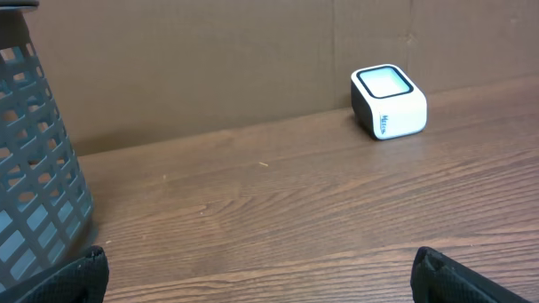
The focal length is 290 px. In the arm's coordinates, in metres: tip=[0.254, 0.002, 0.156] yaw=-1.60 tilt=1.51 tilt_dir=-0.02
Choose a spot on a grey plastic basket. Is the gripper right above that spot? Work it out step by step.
Grey plastic basket: pixel (15, 161)
Spot straight below the gripper: below the image
Gap right in the image ≈ -0.226 m
Gap up in the image ≈ 0.159 m
Image right, in the arm's axes = (cos(yaw), sin(yaw)) = (cos(-1.60), sin(-1.60)) = (-0.029, -1.000)
Image up, in the arm's axes = (-sin(yaw), cos(yaw)) = (1.000, -0.029)
Move = gap right × image right + gap up × image up = -0.226 × (-0.029, -1.000) + 0.159 × (1.000, -0.029) = (0.166, 0.221) m
Goal = tip + move = (0.254, 0.002) + (0.166, 0.221) = (0.420, 0.223) m
Length of the move = √(0.166² + 0.221²) = 0.276 m
Lined up (within 0.02 m)? 0.276 ≥ 0.02, so no
